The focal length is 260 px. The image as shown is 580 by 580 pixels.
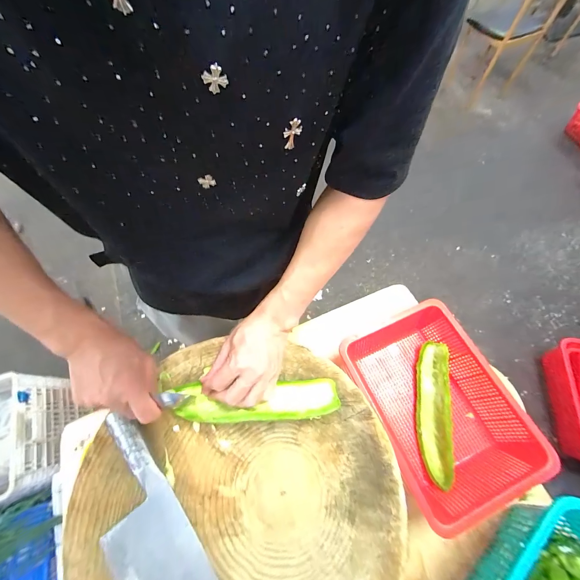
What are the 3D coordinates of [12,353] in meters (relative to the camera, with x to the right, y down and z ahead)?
(-1.486, 0.342, 1.378)

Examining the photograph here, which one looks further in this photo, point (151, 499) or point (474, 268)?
point (474, 268)

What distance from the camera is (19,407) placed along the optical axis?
3.023 feet

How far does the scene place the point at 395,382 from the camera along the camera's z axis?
515 millimetres

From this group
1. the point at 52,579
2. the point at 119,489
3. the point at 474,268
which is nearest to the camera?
the point at 119,489

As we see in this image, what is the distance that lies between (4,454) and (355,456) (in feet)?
3.882

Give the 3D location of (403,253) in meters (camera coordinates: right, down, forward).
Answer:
(0.675, -0.219, 1.536)

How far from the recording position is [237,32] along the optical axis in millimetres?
151

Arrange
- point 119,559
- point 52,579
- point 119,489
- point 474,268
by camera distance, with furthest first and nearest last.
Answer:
1. point 474,268
2. point 52,579
3. point 119,489
4. point 119,559

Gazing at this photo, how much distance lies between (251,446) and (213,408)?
0.074 m

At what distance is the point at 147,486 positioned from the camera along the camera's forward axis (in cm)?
32.2

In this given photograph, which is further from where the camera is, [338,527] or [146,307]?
[146,307]

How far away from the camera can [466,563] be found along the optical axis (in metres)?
0.396

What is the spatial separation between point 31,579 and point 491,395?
4.580ft

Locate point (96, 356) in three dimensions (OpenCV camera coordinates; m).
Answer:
(-0.227, 0.078, 0.302)

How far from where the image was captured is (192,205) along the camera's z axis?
274 mm

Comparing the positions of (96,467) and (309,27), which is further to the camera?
(96,467)

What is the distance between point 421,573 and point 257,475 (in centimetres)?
32.5

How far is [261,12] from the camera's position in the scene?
0.489 ft

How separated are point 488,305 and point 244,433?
1499 mm

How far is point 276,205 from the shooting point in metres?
0.302

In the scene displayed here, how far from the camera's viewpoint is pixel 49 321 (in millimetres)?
282

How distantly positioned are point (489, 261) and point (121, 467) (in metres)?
1.760
